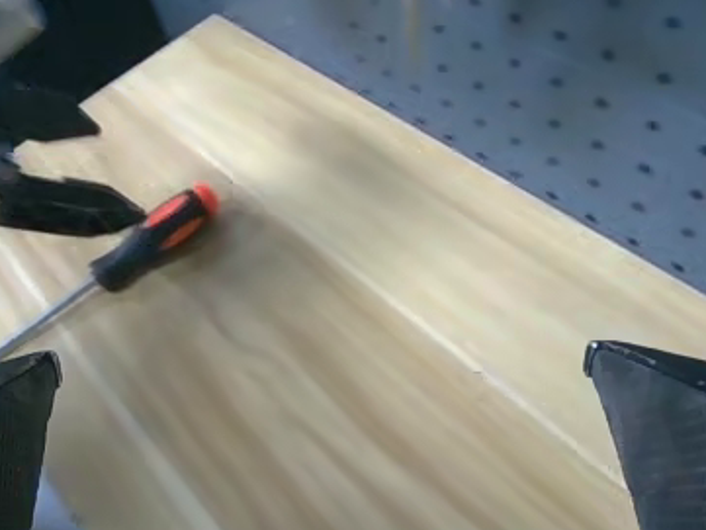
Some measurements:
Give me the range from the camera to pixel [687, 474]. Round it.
9 cm
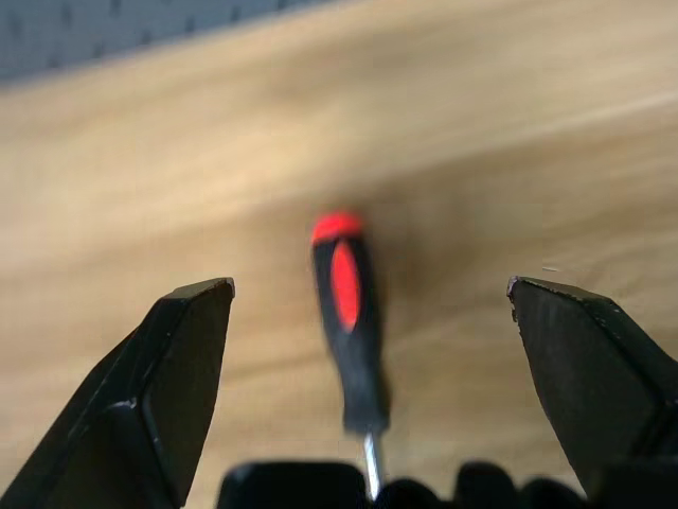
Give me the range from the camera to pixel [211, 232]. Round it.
21 cm
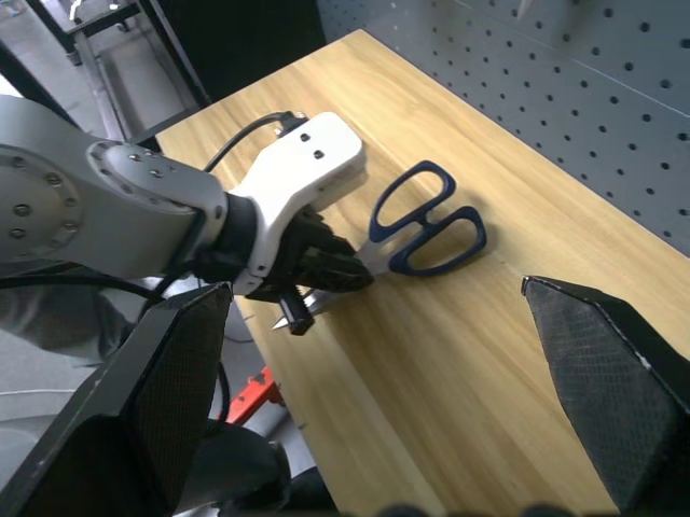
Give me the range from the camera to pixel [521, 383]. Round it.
27 cm
